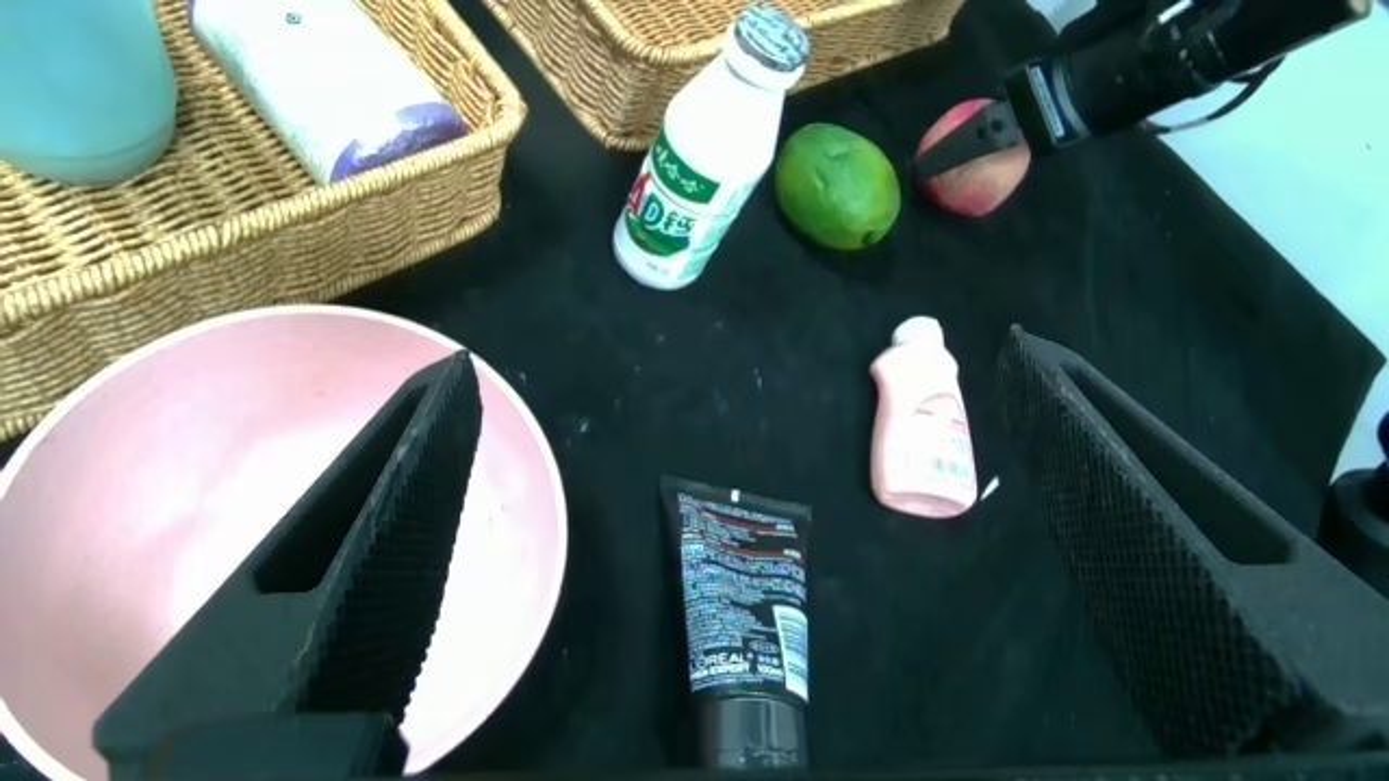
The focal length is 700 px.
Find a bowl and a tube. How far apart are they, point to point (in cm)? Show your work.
Bowl: pixel (196, 454), depth ≈ 23.3 cm
Tube: pixel (736, 619), depth ≈ 27.2 cm
Gap in the image plane ≈ 19.6 cm
Depth gap = 27.2 - 23.3 = 3.9 cm
Total distance = √(gap in the image plane² + depth gap²) = √(19.6² + 3.9²) = 20.0 cm
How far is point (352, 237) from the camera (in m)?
0.281
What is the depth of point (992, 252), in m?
0.486
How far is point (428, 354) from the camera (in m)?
0.239
